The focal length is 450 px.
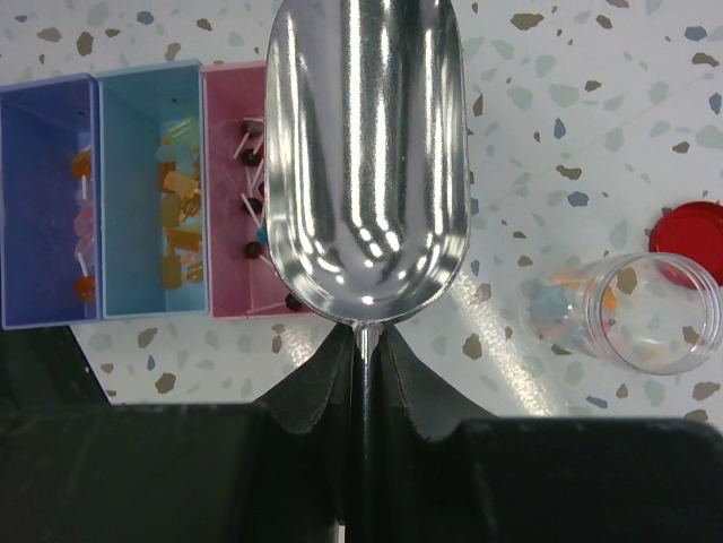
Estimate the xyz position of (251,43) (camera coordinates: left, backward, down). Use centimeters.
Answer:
(9.9, -36.8, -19.6)

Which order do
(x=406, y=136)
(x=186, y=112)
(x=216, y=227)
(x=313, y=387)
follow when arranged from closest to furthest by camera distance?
(x=313, y=387)
(x=406, y=136)
(x=216, y=227)
(x=186, y=112)

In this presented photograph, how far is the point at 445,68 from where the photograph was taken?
133 mm

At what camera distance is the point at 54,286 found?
1.094ft

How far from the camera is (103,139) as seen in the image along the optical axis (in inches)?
11.73

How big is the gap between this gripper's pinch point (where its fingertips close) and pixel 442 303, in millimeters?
203

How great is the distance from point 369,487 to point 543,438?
75 millimetres

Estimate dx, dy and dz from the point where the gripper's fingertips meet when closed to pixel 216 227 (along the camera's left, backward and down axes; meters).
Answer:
(0.101, -0.146, -0.052)

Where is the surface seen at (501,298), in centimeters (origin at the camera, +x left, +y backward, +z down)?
(-10.0, -34.0, 1.5)

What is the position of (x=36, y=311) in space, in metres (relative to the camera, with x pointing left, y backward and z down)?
(0.240, -0.315, 0.024)

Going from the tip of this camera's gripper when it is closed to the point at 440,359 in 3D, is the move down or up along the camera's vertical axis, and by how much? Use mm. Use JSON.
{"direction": "down", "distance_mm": 44}

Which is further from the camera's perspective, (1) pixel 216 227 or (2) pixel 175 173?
(2) pixel 175 173

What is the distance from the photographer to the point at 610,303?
0.223m

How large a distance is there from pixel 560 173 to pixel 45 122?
1.308 ft

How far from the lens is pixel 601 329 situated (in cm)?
22.2

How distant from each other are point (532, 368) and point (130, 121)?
352mm

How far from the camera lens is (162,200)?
14.13 inches

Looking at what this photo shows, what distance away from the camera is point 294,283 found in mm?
129

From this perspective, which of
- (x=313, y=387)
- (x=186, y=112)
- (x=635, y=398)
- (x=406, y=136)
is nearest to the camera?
(x=313, y=387)

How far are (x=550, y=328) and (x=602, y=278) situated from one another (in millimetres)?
102

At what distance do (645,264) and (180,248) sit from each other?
1.049 ft

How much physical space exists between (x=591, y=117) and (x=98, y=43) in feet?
1.362

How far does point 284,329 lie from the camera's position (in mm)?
353

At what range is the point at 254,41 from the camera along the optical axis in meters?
0.368

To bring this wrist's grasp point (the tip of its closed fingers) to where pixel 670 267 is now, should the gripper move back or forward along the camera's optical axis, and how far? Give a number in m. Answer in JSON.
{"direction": "forward", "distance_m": 0.075}

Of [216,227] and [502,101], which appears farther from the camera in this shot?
[502,101]
